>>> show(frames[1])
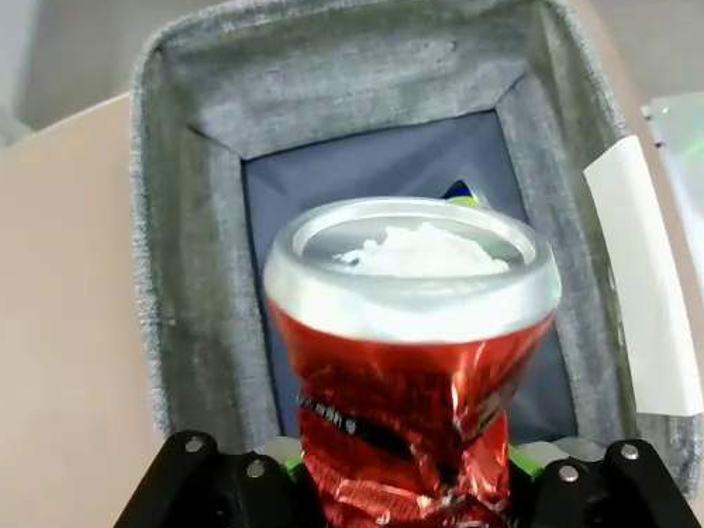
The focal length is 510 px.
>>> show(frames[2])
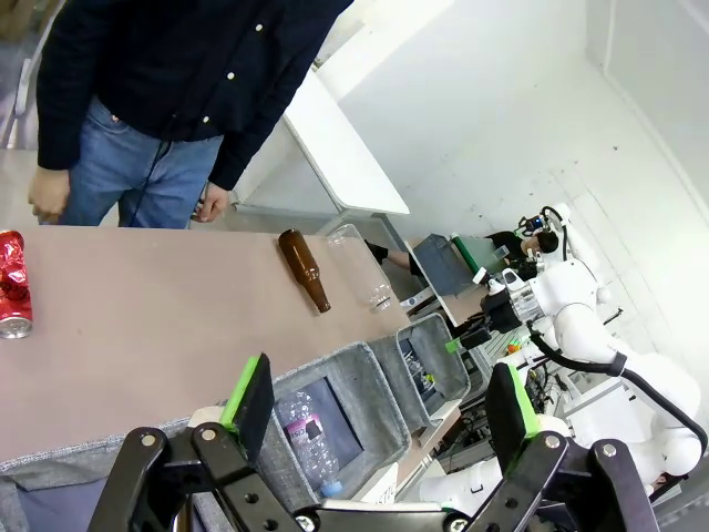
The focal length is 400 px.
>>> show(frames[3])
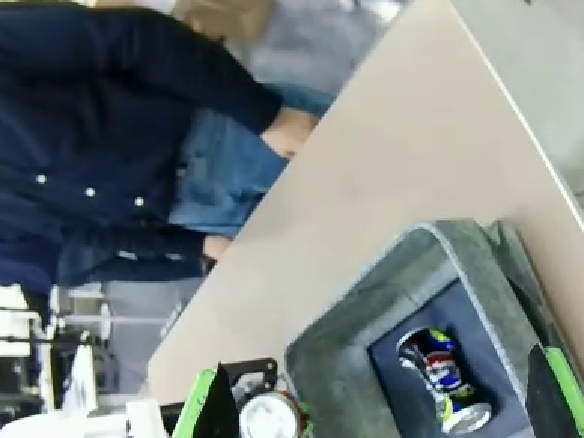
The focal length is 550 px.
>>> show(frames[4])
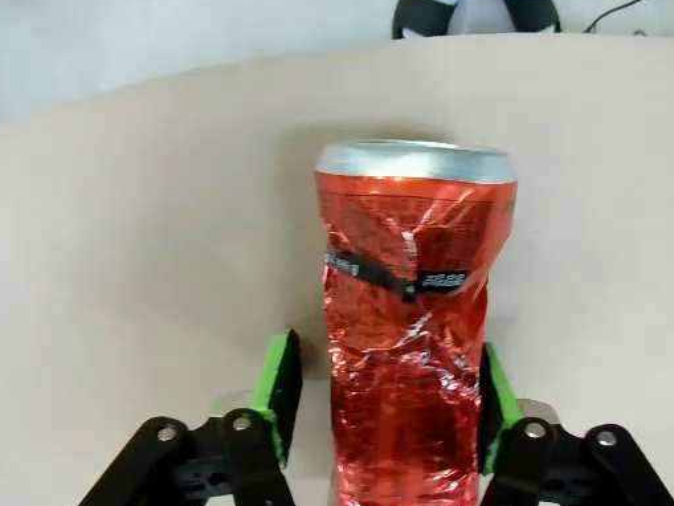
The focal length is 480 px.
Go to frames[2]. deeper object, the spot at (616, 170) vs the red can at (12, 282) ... the spot at (616, 170)
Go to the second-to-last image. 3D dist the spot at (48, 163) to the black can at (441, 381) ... 0.718 metres
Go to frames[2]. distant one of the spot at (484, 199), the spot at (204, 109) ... the spot at (484, 199)
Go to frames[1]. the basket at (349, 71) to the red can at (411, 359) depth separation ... 0.199 metres
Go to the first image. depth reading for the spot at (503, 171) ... 0.295 metres
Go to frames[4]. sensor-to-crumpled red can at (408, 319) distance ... 0.110 metres
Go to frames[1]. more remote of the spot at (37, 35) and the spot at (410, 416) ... the spot at (37, 35)
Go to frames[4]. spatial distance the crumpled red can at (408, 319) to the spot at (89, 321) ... 0.116 metres
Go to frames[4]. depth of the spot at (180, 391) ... 0.164 metres
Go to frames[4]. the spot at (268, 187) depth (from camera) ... 0.148 metres
